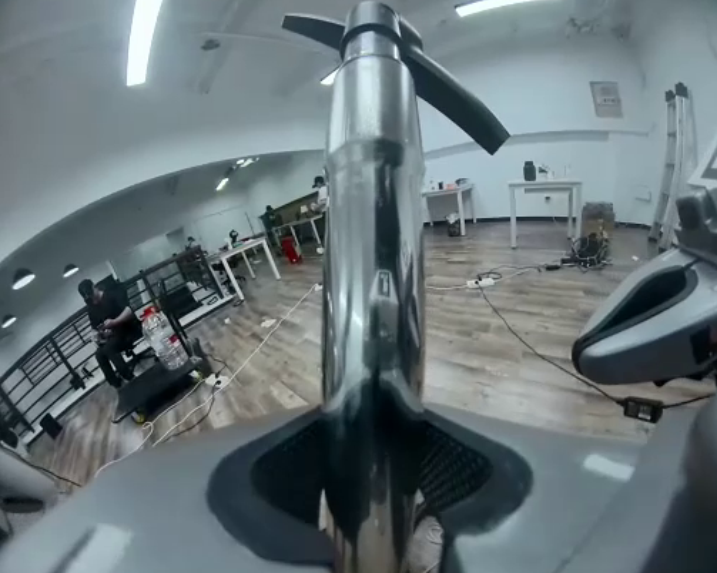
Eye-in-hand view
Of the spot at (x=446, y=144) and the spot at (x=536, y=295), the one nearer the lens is the spot at (x=536, y=295).
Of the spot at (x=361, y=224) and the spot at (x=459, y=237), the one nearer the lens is the spot at (x=361, y=224).
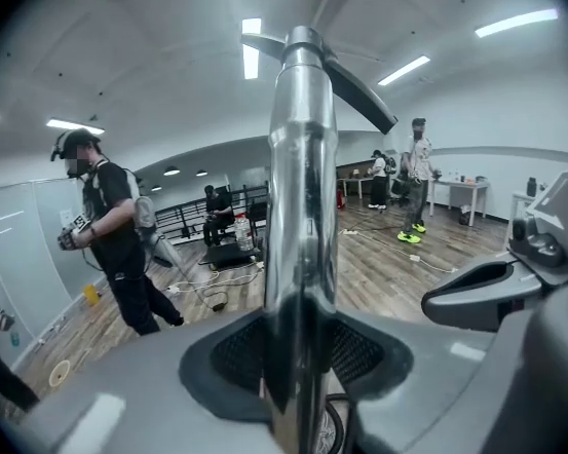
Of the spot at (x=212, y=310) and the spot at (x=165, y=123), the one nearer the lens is the spot at (x=212, y=310).
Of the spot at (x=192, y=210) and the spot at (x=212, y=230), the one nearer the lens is the spot at (x=212, y=230).
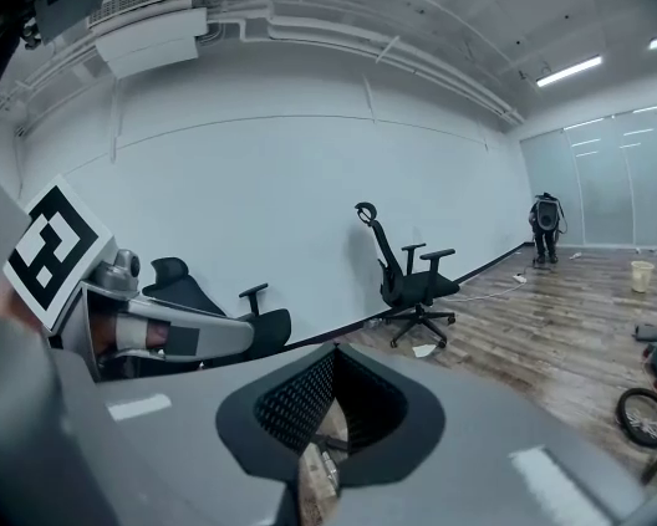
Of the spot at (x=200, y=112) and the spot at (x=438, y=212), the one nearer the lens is the spot at (x=200, y=112).
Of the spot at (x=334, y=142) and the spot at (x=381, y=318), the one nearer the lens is the spot at (x=334, y=142).
